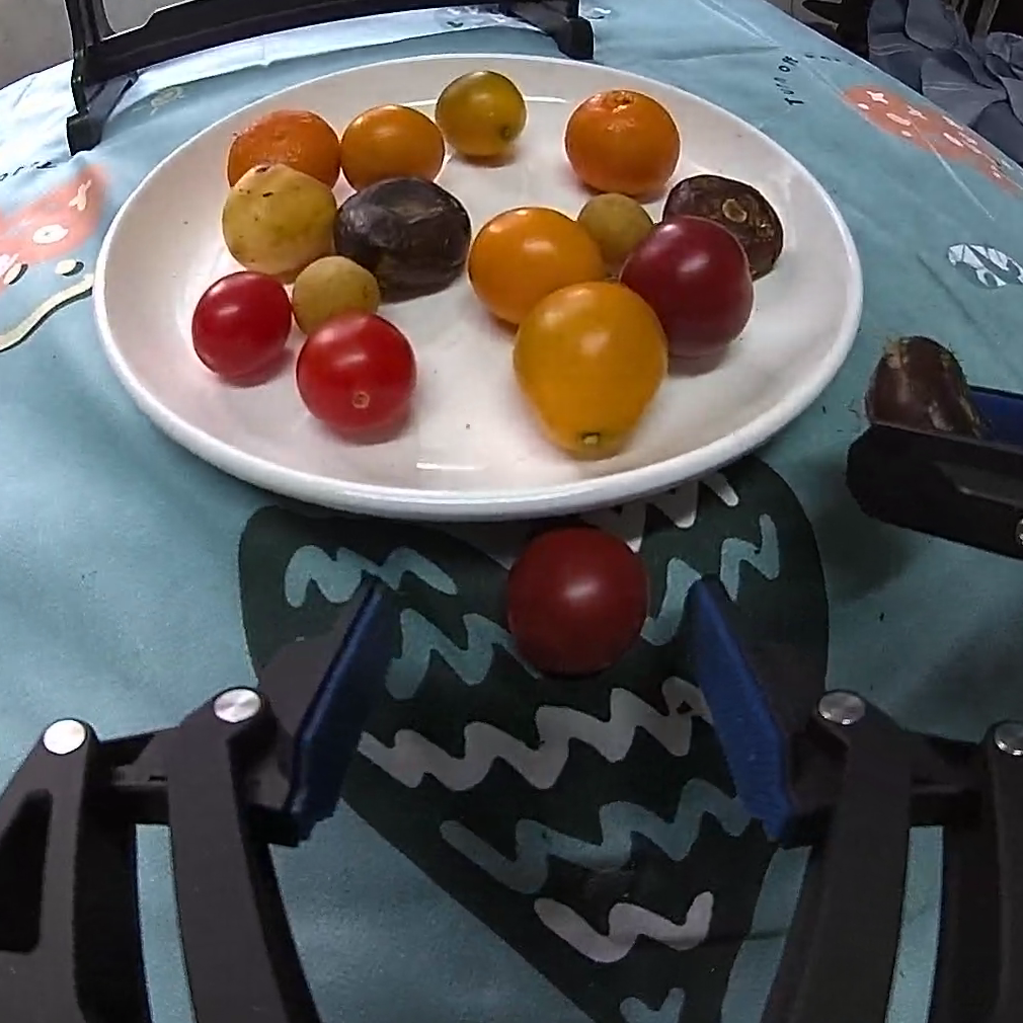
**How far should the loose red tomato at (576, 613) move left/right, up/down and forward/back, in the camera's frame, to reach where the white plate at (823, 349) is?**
Right 2.6 in, up 2.2 in and forward 1.3 in.

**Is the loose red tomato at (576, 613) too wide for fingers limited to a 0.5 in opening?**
Yes.

